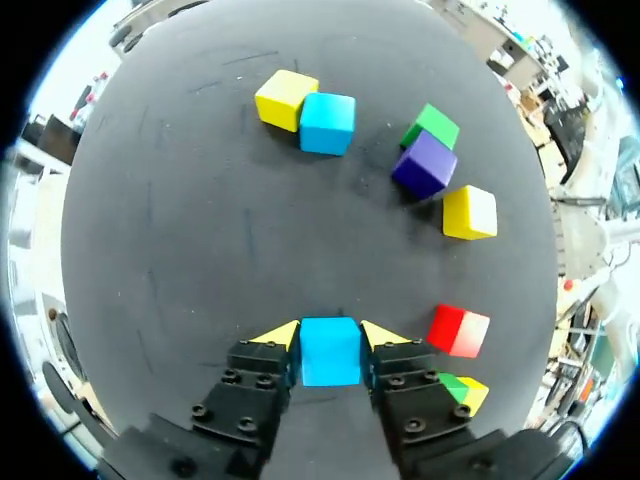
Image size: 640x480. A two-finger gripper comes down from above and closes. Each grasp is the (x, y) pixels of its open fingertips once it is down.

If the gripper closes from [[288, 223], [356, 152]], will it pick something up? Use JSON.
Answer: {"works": false, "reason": "slips"}

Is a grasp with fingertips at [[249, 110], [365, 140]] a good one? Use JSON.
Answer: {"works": true}

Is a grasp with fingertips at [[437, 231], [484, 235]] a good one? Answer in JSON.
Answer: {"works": true}

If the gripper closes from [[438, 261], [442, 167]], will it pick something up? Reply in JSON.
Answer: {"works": false, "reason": "blocked"}

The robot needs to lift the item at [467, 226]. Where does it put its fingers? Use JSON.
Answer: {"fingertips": [[458, 264], [463, 175]]}

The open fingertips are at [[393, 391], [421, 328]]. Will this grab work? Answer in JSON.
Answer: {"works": false, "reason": "slips"}

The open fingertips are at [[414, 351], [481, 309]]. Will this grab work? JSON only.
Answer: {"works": true}

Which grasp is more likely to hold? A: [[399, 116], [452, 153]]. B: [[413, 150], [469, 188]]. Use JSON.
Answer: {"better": "A", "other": "finger_hits_object"}

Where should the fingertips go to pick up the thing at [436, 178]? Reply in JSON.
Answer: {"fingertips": [[375, 126], [462, 178]]}

